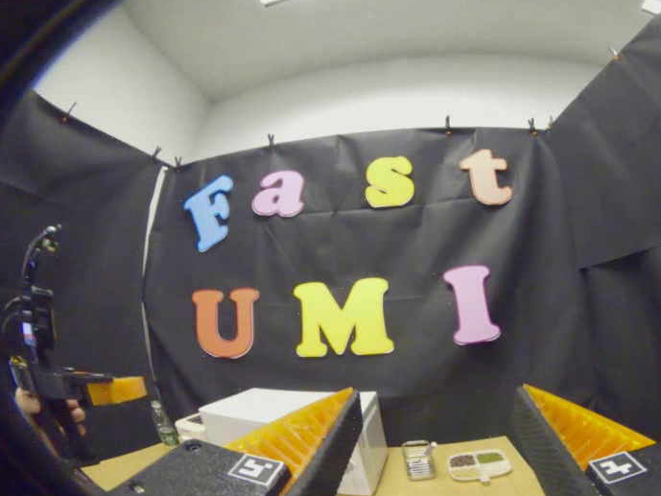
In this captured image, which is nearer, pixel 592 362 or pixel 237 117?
pixel 592 362

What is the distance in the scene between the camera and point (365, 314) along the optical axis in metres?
1.10

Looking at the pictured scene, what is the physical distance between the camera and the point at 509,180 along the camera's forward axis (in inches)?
42.84

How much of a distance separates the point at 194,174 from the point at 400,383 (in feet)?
4.78

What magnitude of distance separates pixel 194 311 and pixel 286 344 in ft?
1.53

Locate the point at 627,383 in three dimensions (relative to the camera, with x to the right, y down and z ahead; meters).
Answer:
(0.904, 0.496, 0.542)

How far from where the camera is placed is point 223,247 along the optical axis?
4.332ft

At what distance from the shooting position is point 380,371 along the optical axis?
101.8cm

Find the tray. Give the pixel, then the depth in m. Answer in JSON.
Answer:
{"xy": [480, 464], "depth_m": 0.554}

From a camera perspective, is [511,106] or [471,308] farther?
[511,106]

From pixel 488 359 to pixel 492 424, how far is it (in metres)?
0.30

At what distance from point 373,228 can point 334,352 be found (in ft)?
1.81

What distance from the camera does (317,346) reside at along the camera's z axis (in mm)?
1111

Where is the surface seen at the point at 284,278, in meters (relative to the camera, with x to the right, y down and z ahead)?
(-0.186, 0.133, 1.217)

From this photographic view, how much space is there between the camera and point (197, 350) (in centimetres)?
119.4

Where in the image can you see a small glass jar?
[416, 459]

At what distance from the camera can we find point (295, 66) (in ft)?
6.97

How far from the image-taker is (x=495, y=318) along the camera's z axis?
967mm

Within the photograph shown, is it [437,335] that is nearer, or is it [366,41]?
[437,335]
